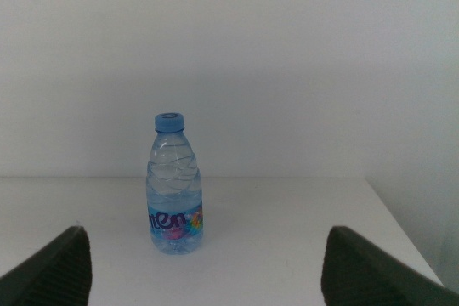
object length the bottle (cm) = 16
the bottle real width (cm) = 6
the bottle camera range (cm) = 42
